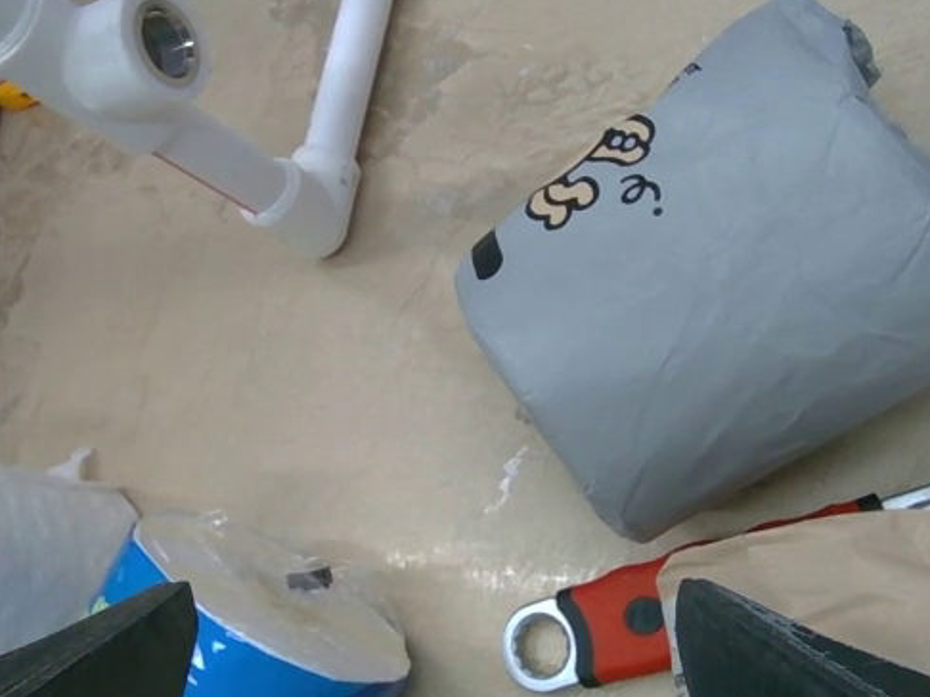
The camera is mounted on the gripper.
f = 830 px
Shifting the blue printed roll at pixel 299,663 which way, right or left in the camera view, would widen the horizontal gap between it and the bare white roll at pixel 6,535? Answer in JSON. -> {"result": "right"}
Suppose a light puff of air blows the grey-wrapped paper towel roll at pixel 756,270 slightly toward the camera's left. Do the grey-wrapped paper towel roll at pixel 756,270 and the blue printed roll at pixel 299,663 end up further apart or closer together? Answer in JSON. -> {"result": "closer together"}
From the camera's view, would pushing the bare white roll at pixel 6,535 on its left side make it slide toward the grey-wrapped paper towel roll at pixel 756,270? Answer in JSON. -> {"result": "yes"}
If a sensor reports each object's distance from the lens in meters, which reading would be lower, the bare white roll at pixel 6,535 or the grey-wrapped paper towel roll at pixel 756,270? Answer in JSON. -> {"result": "the grey-wrapped paper towel roll"}
After applying np.flipud to the image, which would appear lower, the blue printed roll at pixel 299,663 or the grey-wrapped paper towel roll at pixel 756,270? Answer in JSON. -> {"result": "the grey-wrapped paper towel roll"}
